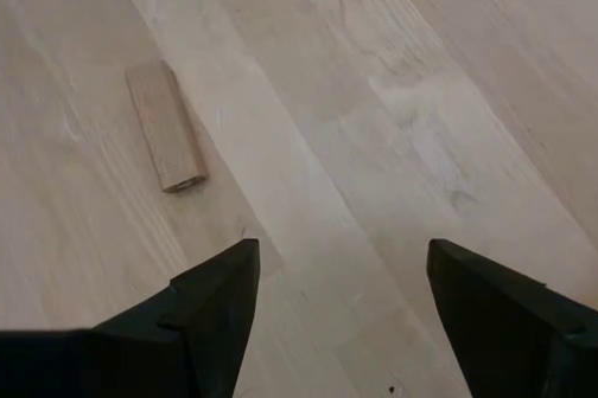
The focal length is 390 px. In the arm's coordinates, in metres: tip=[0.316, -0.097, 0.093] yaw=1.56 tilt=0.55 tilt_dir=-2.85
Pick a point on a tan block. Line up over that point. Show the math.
Tan block: at (165, 126)
Spot straight below the gripper: (365, 251)
Offset right in the picture ≈ -0.112 m
Offset up in the picture ≈ 0.071 m
Picture right, in the arm's axes = (cos(yaw), sin(yaw)) = (cos(1.56), sin(1.56)) = (0.011, 1.000)
Picture up, in the arm's axes = (-sin(yaw), cos(yaw)) = (-1.000, 0.011)
Move = offset right × picture right + offset up × picture up = -0.112 × (0.011, 1.000) + 0.071 × (-1.000, 0.011) = (-0.072, -0.111) m
Target = tip + move = (0.316, -0.097) + (-0.072, -0.111) = (0.244, -0.208) m
Distance to move = √((-0.072)² + (-0.111)²) = 0.132 m
Lined up before moving (within 0.02 m)? 0.132 ≥ 0.02, so no
